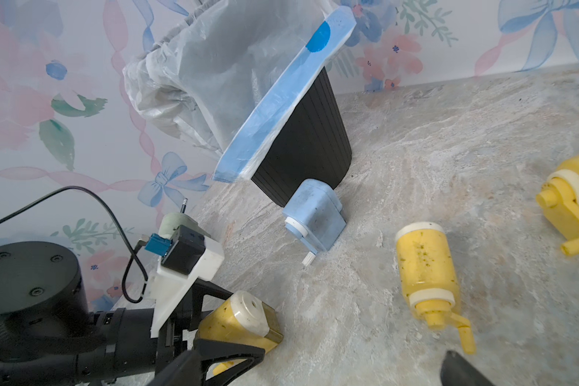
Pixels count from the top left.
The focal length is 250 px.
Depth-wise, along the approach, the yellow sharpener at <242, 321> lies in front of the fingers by 14 centimetres.
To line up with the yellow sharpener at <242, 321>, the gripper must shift left.
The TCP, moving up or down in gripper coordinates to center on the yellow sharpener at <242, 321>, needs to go 13 centimetres down.
